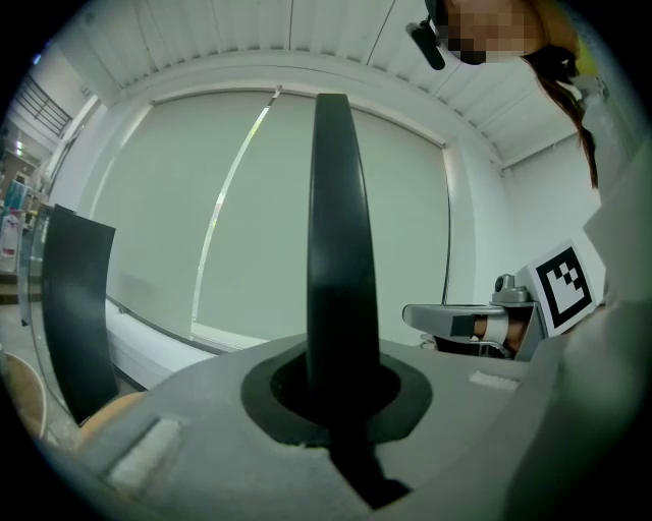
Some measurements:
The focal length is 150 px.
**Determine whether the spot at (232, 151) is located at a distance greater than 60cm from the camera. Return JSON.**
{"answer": true}

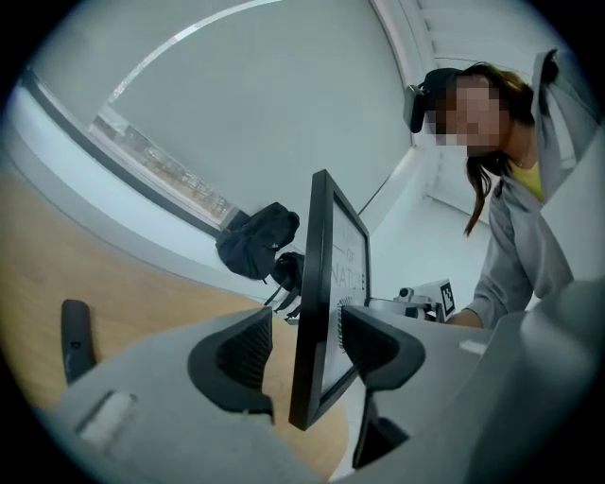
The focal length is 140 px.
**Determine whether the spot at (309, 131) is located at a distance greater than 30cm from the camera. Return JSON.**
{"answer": true}

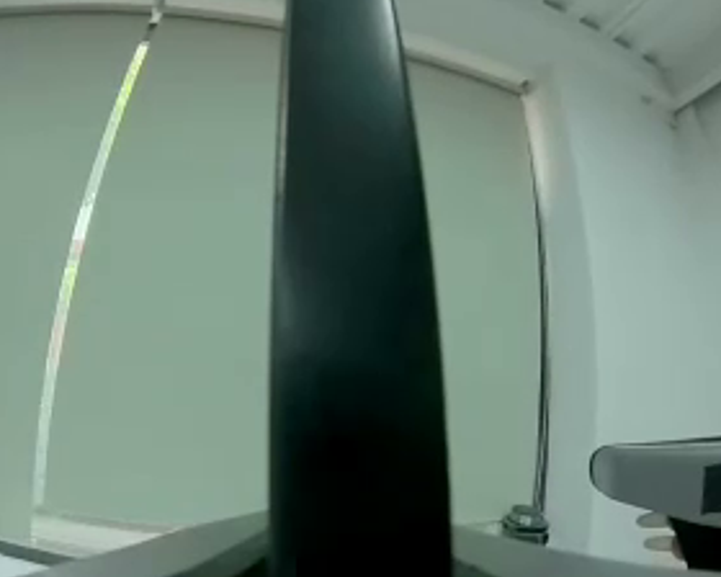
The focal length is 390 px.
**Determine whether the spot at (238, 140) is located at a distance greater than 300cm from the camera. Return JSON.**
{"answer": false}

